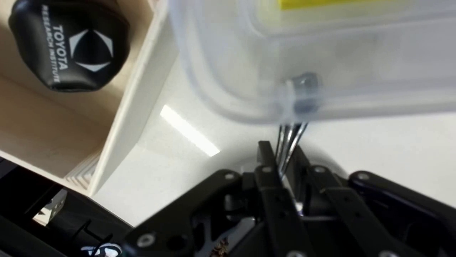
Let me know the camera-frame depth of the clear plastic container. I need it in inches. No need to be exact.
approx. 7 inches
